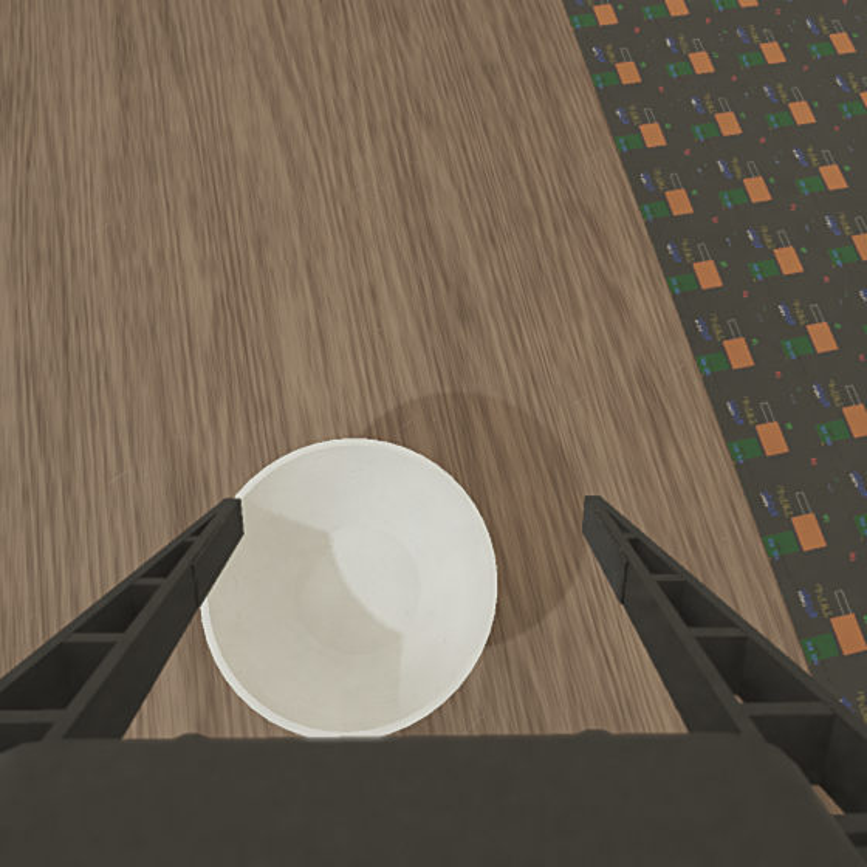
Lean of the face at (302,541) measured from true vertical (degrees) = 37 deg
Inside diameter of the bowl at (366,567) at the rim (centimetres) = 12 cm
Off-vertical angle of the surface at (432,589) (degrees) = 37 deg
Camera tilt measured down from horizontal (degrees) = 72 deg
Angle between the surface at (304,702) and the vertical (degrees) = 29 deg
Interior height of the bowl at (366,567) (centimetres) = 5 cm
